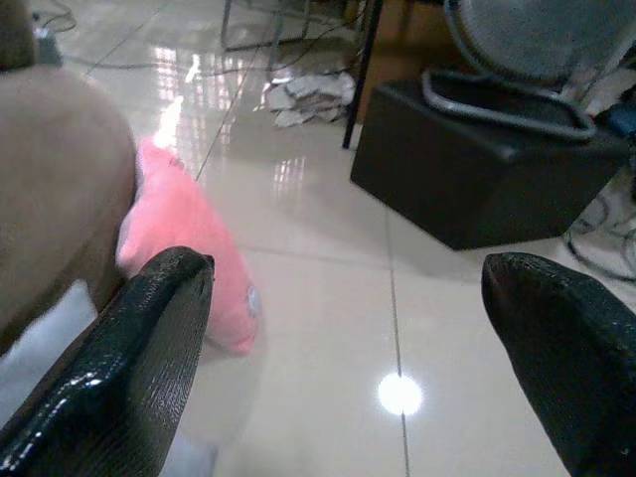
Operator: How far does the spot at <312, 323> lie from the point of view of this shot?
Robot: roughly 33.2 inches
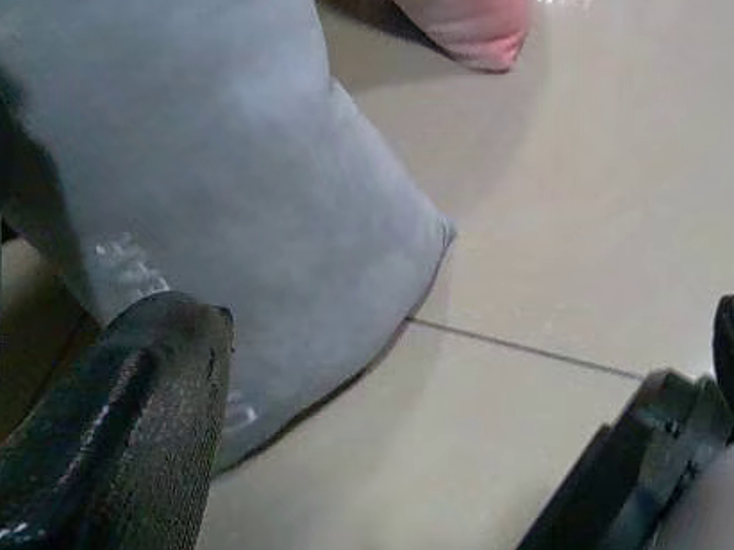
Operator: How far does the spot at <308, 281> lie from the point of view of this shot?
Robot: roughly 17.3 inches
